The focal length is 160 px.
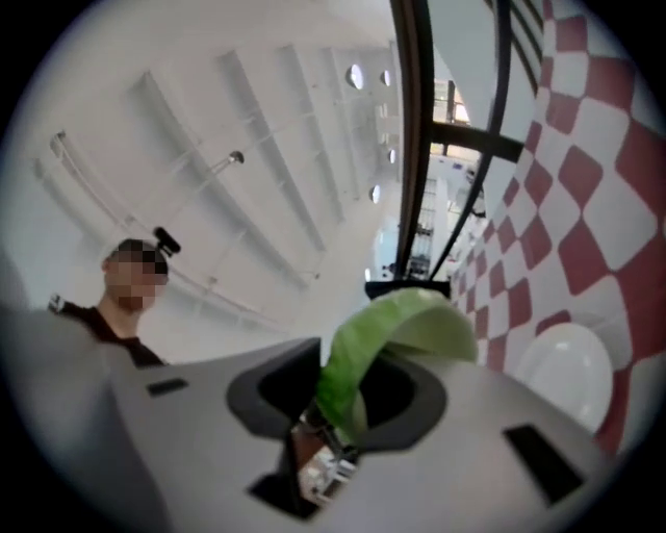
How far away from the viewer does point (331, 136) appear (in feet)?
12.106

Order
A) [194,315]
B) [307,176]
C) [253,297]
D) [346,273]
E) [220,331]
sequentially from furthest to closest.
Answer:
[346,273] > [307,176] > [253,297] > [220,331] > [194,315]

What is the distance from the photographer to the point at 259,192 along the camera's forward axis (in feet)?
9.020

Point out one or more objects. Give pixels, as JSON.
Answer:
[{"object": "green leaf", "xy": [401, 327]}, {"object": "dish", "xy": [567, 373]}]

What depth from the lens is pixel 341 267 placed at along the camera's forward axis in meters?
4.857

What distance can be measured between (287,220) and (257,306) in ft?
6.949

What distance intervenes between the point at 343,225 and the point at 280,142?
3.266 metres

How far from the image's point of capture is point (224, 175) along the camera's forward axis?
1910 millimetres

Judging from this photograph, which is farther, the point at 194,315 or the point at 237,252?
the point at 237,252

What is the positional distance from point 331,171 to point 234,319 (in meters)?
4.423

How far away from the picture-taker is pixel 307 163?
11.738 ft

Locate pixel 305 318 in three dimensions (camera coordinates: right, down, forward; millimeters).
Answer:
(-936, 1634, 4468)

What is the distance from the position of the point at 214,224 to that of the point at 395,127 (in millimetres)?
6037

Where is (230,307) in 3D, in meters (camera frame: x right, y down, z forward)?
(-1.946, 0.816, 2.496)

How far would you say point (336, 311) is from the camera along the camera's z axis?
14.495ft

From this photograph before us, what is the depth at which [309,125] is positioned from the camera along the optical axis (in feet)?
10.324

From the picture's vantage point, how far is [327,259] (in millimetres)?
5042

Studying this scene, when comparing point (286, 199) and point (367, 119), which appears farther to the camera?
point (367, 119)
